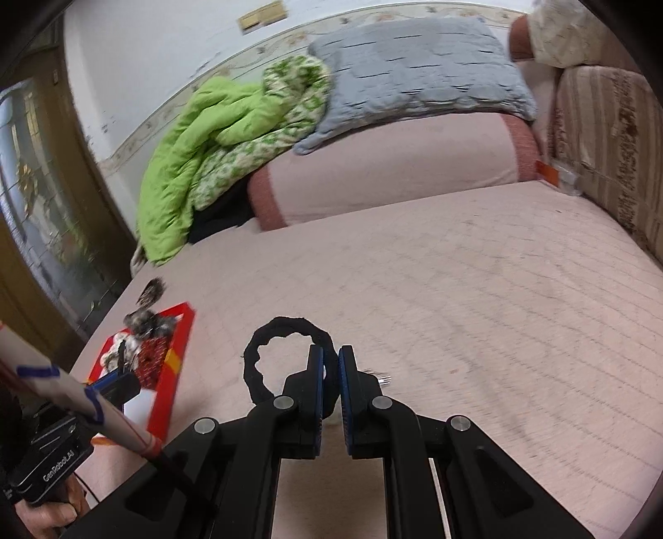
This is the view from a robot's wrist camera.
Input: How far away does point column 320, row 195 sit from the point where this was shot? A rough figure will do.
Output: Its depth is about 23 in.
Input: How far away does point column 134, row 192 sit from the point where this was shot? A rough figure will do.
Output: Its depth is about 38 in.
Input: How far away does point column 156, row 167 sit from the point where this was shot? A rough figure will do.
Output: Its depth is about 26 in.
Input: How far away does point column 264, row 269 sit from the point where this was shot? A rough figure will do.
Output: Its depth is about 19 in.
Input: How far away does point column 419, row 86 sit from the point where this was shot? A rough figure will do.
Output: Its depth is about 17 in.
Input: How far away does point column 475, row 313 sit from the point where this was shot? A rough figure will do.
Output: Its depth is about 10 in.
